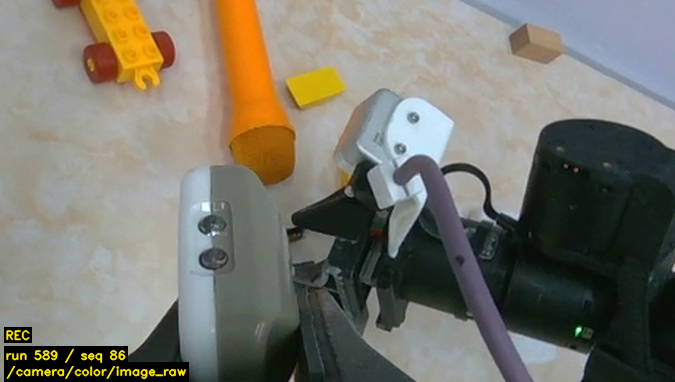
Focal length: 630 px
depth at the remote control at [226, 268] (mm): 109
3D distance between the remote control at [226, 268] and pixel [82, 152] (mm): 342
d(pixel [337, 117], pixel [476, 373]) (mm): 238
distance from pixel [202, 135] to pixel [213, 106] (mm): 28
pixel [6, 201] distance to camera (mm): 373
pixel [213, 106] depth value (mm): 482
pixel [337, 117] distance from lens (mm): 545
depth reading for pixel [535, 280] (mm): 342
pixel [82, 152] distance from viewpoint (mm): 412
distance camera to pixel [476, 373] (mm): 517
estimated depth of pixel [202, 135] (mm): 468
